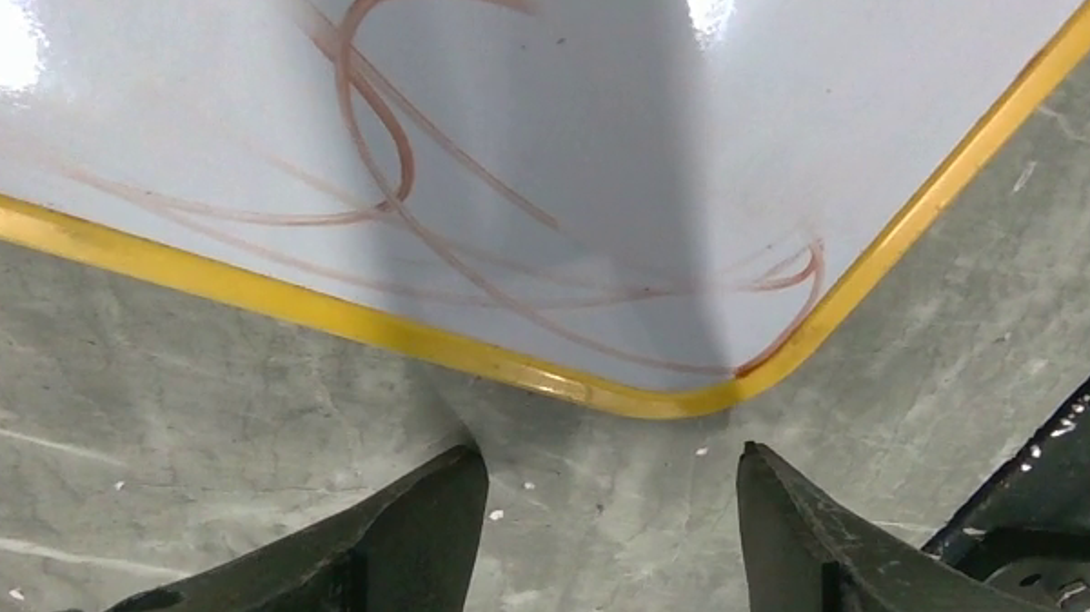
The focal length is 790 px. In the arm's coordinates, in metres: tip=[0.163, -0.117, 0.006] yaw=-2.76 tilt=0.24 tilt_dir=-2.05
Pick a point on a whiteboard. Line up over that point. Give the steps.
Whiteboard: pixel (567, 138)
Where the gripper would land: (596, 438)
Offset right in the image ≈ -0.003 m
Offset up in the image ≈ 0.065 m
Image right, in the arm's axes = (cos(yaw), sin(yaw)) = (cos(-2.76), sin(-2.76)) = (-0.928, -0.372)
Image up, in the arm's axes = (-sin(yaw), cos(yaw)) = (0.372, -0.928)
Move = offset right × image right + offset up × image up = -0.003 × (-0.928, -0.372) + 0.065 × (0.372, -0.928) = (0.027, -0.059) m
Goal = tip + move = (0.163, -0.117) + (0.027, -0.059) = (0.190, -0.176) m
Length of the move = √(0.027² + (-0.059)²) = 0.065 m
Lined up before moving (within 0.02 m)? 0.065 ≥ 0.02, so no
